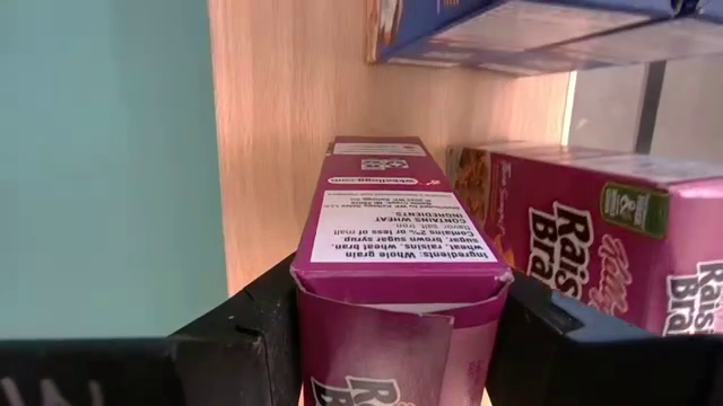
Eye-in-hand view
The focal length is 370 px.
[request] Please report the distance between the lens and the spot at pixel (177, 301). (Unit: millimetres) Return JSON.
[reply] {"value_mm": 251}
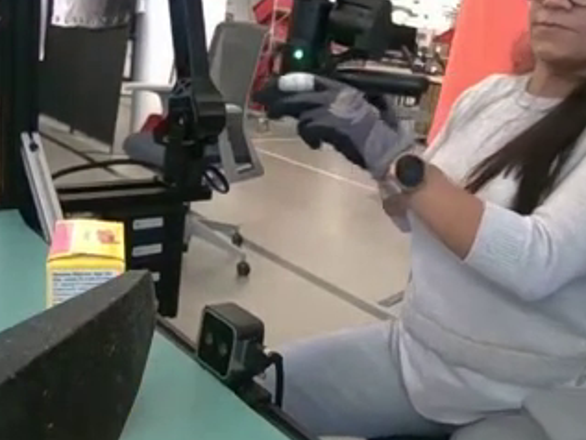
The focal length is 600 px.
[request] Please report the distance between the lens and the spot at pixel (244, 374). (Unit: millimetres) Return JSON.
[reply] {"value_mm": 448}
